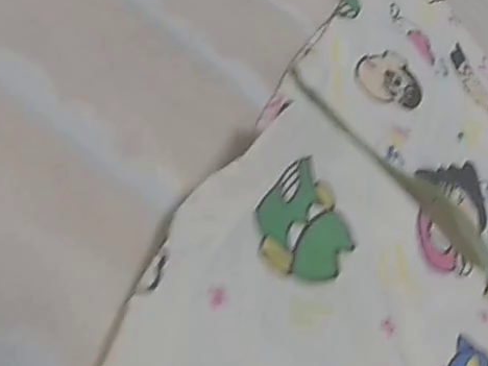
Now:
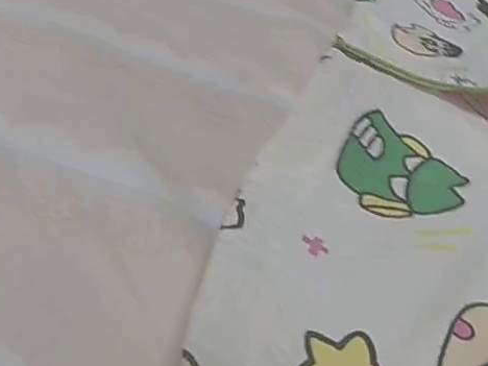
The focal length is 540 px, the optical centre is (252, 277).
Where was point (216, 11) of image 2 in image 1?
[129, 27]
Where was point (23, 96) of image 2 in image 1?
out of view
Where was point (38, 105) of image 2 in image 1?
out of view
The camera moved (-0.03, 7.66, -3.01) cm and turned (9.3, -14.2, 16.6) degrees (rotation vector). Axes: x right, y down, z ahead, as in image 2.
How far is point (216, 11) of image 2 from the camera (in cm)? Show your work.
Same point in image 1: (129, 27)
Lens distortion: too large to triangulate
Estimated depth ≈ 25.1 cm
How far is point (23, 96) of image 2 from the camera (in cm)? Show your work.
Same point in image 1: out of view, so can't triangulate
Estimated depth ≈ 18.0 cm
